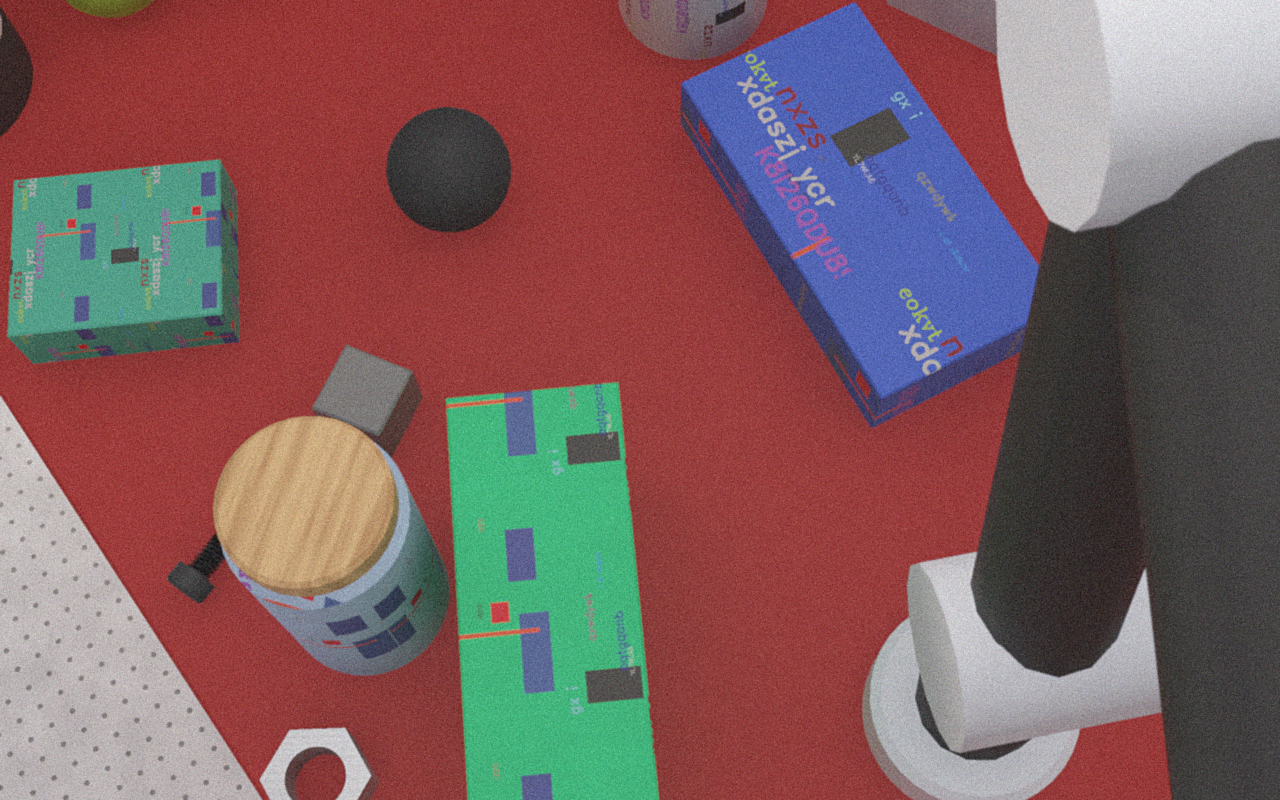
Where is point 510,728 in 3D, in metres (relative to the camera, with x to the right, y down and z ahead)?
(-0.045, 0.114, 0.555)

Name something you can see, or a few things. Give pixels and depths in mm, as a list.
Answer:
- jar (332, 544): 547 mm
- box (863, 211): 705 mm

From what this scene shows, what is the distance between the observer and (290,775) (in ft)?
2.11

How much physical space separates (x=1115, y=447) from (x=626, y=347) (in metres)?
0.35

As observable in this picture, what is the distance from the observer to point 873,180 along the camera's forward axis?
0.71 m

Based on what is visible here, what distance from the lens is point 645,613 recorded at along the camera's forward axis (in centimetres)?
67.8

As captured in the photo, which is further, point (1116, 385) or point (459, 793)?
point (459, 793)

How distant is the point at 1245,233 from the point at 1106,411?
9.1 cm

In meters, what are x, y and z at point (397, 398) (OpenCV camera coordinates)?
(-0.104, -0.001, 0.682)

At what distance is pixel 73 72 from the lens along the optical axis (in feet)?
2.56

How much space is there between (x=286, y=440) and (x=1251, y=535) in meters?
0.35

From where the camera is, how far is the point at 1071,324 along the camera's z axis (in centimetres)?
36.9

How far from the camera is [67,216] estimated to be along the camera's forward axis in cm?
71.6

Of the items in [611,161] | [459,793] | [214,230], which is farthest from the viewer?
[611,161]

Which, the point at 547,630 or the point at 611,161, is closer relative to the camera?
the point at 547,630

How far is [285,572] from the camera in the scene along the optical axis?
54.3 cm

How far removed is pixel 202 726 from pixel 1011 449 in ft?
3.93

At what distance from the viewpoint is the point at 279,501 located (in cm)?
55.3
